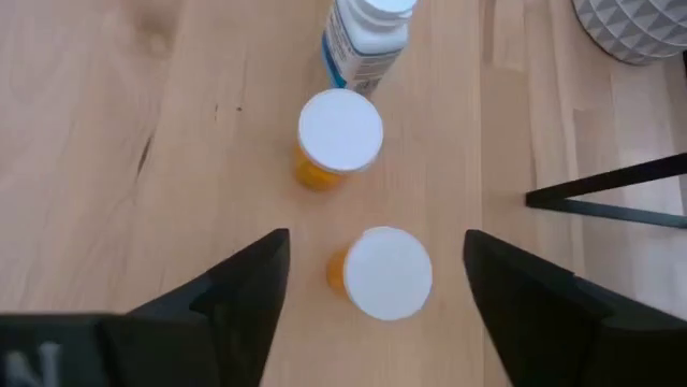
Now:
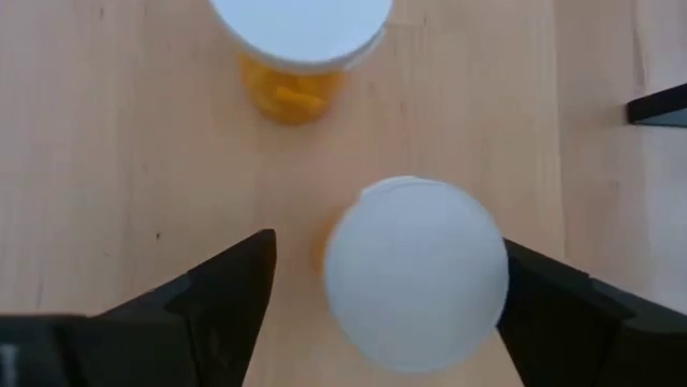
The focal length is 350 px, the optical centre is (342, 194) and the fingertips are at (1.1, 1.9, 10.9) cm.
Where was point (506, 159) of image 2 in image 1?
[447, 223]
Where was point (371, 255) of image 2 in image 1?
[369, 263]
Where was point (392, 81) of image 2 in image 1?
[380, 172]
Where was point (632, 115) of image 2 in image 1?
[528, 201]
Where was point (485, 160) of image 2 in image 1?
[434, 223]
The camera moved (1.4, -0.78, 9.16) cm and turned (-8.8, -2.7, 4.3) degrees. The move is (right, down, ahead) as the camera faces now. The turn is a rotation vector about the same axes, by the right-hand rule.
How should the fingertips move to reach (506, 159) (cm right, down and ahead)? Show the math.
In image 1: (447, 223)
Lens distortion: small
Without the rotation = (447, 223) rotated by (8.8, 2.7, -4.3) degrees = (465, 160)
Shift in x = 465 - 506 = -41 px
Pixels from centre = 465 - 342 = 123 px
Depth = (focal length * move right - pixels from centre * move ahead) / shift = (350 * 1.4 - 123 * 9.16) / (-41) = (490 - 1126.68) / (-41) = -636.68 / (-41) = 15.5 cm
Right of the camera = (x - centre x) * depth / focal length = (506 - 342) * 15.5 / 350 = 7.3 cm
Down from the camera = (y - centre y) * depth / focal length = (159 - 194) * 15.5 / 350 = -1.6 cm
From the fingertips = (right, down, depth) - fingertips = (7.3, -1.6, 15.5) - (1.1, 1.9, 10.9) = (6.2, -3.5, 4.6) cm
Would closing now pinch that exact spot? no
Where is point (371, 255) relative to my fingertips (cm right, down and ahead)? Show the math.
In image 1: (369, 263)
Lens distortion: small
Without the rotation = (369, 263) rotated by (8.8, 2.7, -4.3) degrees = (388, 206)
Shift in y = 206 - 255 = -49 px
Pixels from centre = 206 - 194 = 12 px
Depth = (focal length * move down - pixels from centre * move ahead) / shift = (350 * (-0.78) - 12 * 9.16) / (-49) = (-273 - 109.92) / (-49) = -382.92 / (-49) = 7.8 cm
Right of the camera = (x - centre x) * depth / focal length = (371 - 342) * 7.8 / 350 = 0.6 cm
Down from the camera = (y - centre y) * depth / focal length = (255 - 194) * 7.8 / 350 = 1.4 cm
From the fingertips = (right, down, depth) - fingertips = (0.6, 1.4, 7.8) - (1.1, 1.9, 10.9) = (-0.5, -0.5, -3.1) cm
Would closing now pinch that exact spot? maybe
